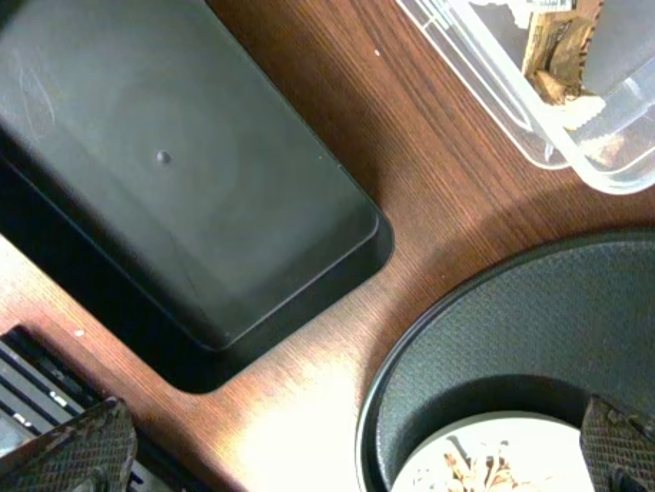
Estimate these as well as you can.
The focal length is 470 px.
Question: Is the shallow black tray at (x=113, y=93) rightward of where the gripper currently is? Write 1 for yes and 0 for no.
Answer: 0

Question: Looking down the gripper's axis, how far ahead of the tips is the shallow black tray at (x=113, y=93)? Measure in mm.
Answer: 229 mm from the fingertips.

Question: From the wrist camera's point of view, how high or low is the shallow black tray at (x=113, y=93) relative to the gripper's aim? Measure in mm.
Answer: Offset is 38 mm up.

